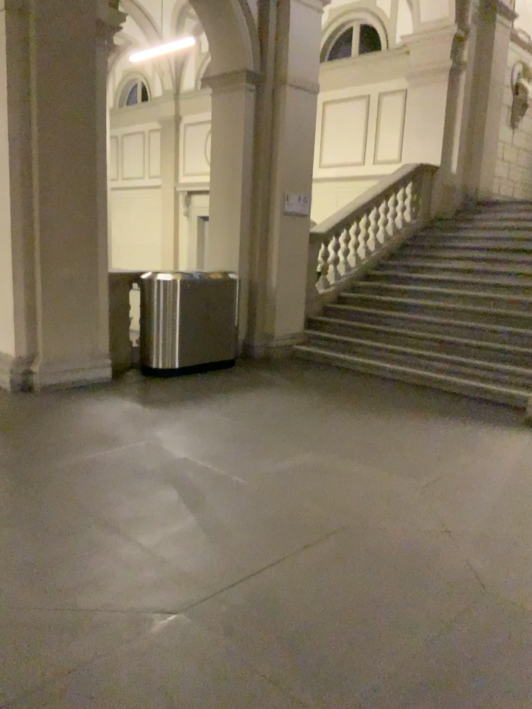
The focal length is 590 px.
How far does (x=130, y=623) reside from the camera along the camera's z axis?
6.96ft

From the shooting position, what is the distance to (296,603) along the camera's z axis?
227cm

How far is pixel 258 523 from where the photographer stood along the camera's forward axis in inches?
115

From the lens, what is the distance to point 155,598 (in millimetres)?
2273

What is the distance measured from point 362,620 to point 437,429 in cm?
251

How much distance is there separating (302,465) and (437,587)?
4.51 ft

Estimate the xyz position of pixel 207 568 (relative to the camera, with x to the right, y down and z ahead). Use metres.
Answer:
(-0.24, 0.94, 2.50)

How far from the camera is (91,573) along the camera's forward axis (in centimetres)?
241

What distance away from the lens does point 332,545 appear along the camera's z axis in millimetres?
2729

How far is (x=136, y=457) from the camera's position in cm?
369

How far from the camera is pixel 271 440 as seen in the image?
4.12m

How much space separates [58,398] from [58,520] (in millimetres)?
2184

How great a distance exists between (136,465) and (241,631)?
64.8 inches

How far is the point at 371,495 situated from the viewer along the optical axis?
330cm

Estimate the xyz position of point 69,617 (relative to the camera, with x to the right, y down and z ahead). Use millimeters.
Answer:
(-707, 979, 2135)

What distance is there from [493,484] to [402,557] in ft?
3.68

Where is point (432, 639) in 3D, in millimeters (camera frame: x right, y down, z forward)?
(596, 1044, 2105)
